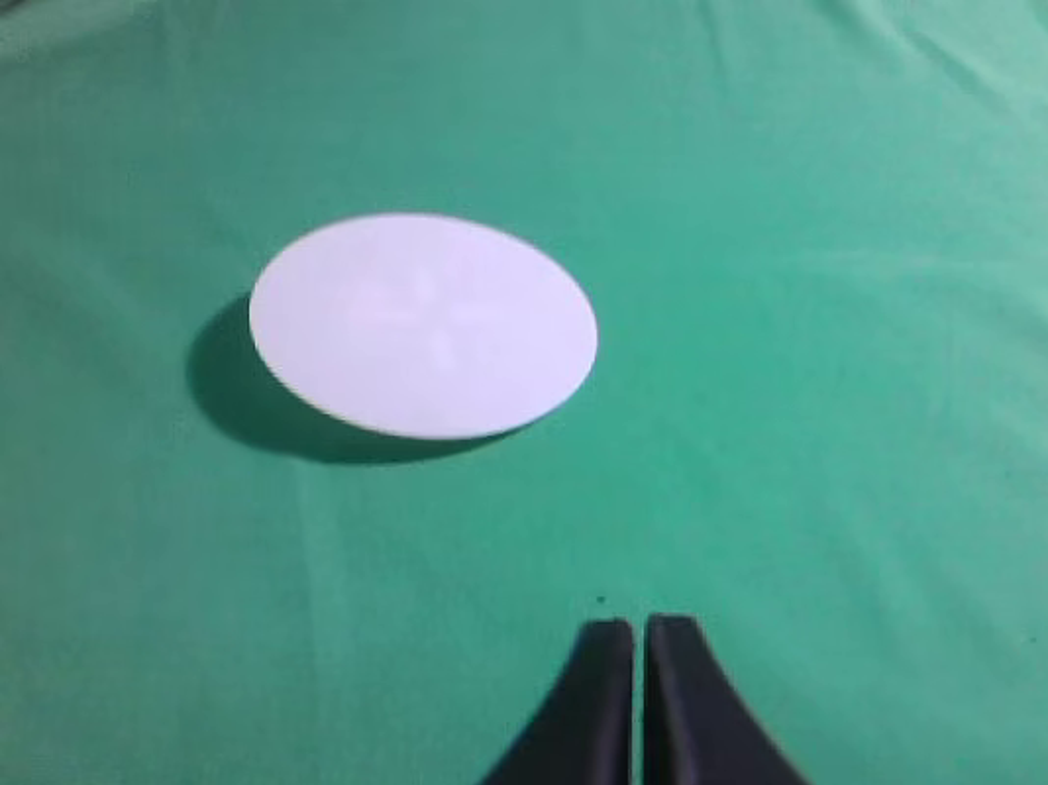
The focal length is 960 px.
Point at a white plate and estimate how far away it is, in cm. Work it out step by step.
Location: (417, 324)
Opposite edges: (252, 326), (595, 326)
Apparent span = 595 - 252 = 343 px
True span: about 11.7 cm
Depth = focal length * true span / apparent span = 960 * 11.7 / 343 = 32.7 cm
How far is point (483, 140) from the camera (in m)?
0.451
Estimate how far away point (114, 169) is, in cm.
41.0
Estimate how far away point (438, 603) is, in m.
0.264
